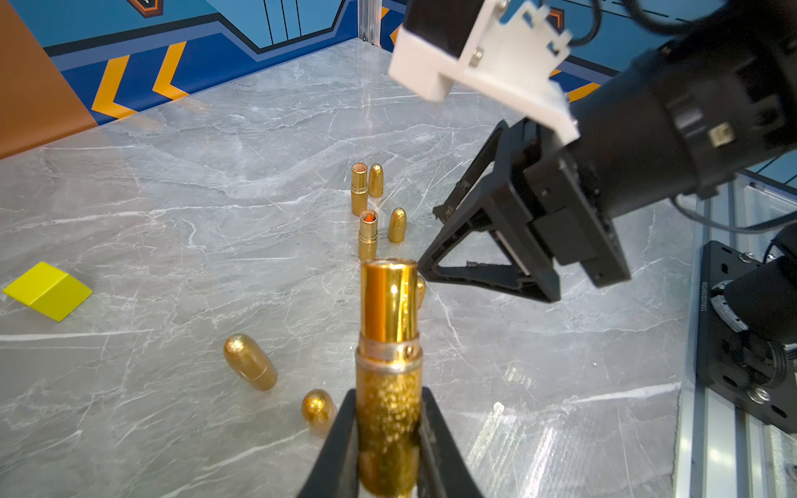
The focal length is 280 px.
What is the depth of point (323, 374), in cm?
22.7
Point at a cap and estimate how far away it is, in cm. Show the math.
Pixel: (396, 224)
Edge pixels: (395, 243), (400, 207)
Size in pixels = √((400 - 395)² + (243 - 207)²) = 36 px
Real size ≈ 3.9 cm
Depth = focal length × real size / size in pixels = 280 × 3.9 / 36 = 30.3 cm
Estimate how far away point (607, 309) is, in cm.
28.6
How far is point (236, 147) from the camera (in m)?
0.386
